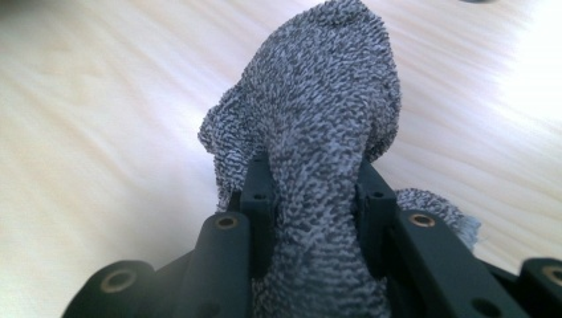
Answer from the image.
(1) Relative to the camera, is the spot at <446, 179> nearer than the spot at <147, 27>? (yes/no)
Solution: yes
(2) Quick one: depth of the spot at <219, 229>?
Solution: 2.6 inches
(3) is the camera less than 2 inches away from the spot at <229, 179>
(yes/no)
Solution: no
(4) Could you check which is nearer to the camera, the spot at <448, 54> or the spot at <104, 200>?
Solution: the spot at <104, 200>
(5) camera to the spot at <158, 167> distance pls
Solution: 6.7 inches
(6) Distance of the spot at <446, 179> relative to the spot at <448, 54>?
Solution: 3.8 inches
